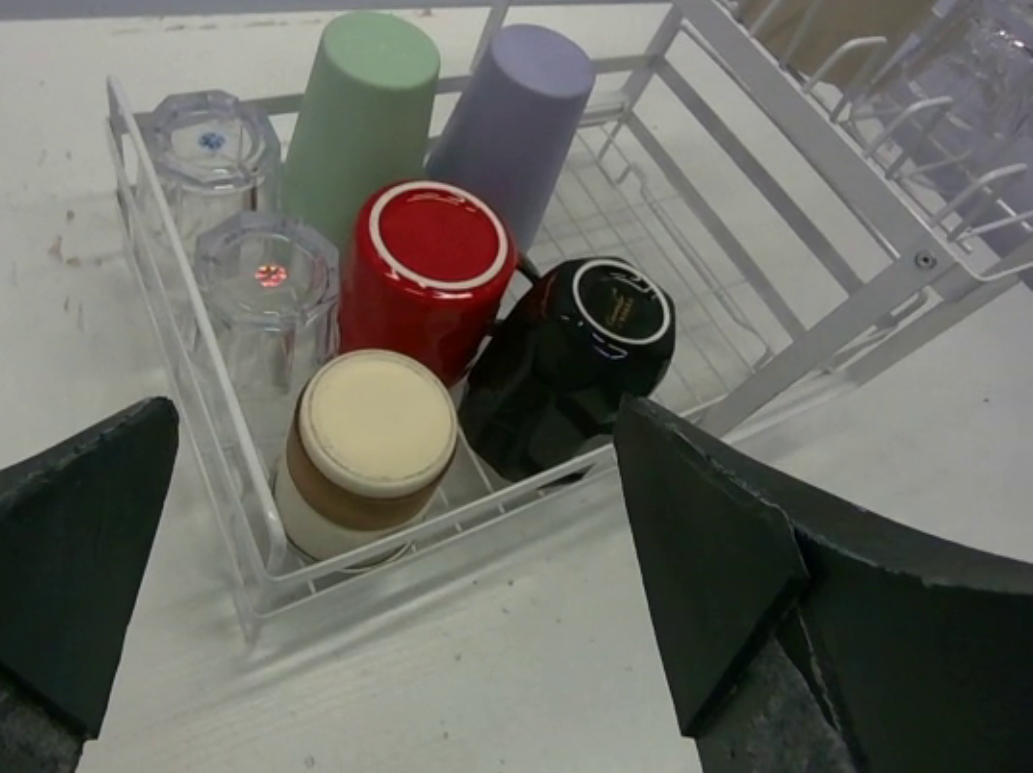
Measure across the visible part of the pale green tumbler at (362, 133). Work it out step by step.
True size ≈ 6.6 cm
Endpoints: (299, 117), (424, 150)
Size in pixels = √((424 - 299)² + (150 - 117)²) = 129 px
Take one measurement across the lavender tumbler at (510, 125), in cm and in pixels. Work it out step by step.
True size ≈ 6.6 cm
Endpoints: (459, 99), (565, 154)
Size in pixels = √((565 - 459)² + (154 - 99)²) = 119 px
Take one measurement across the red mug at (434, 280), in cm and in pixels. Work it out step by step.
True size ≈ 7.6 cm
Endpoints: (348, 253), (500, 301)
Size in pixels = √((500 - 348)² + (301 - 253)²) = 159 px
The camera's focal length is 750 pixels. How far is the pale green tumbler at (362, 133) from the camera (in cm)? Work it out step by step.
Distance = focal length · true size / size in pixels = 750 · 6.6 / 129 = 38.4 cm
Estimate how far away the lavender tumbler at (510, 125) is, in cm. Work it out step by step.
Distance = focal length · true size / size in pixels = 750 · 6.6 / 119 = 41.6 cm
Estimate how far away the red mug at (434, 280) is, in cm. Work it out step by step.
Distance = focal length · true size / size in pixels = 750 · 7.6 / 159 = 35.8 cm
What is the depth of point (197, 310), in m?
0.291
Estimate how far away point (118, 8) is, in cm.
62.0
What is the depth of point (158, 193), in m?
0.327
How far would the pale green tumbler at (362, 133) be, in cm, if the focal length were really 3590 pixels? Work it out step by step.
Distance = focal length · true size / size in pixels = 3590 · 6.6 / 129 = 183.7 cm
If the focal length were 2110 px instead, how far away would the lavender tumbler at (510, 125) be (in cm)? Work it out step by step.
Distance = focal length · true size / size in pixels = 2110 · 6.6 / 119 = 117.0 cm
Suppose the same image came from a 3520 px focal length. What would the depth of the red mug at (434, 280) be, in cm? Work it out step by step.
Distance = focal length · true size / size in pixels = 3520 · 7.6 / 159 = 168.3 cm
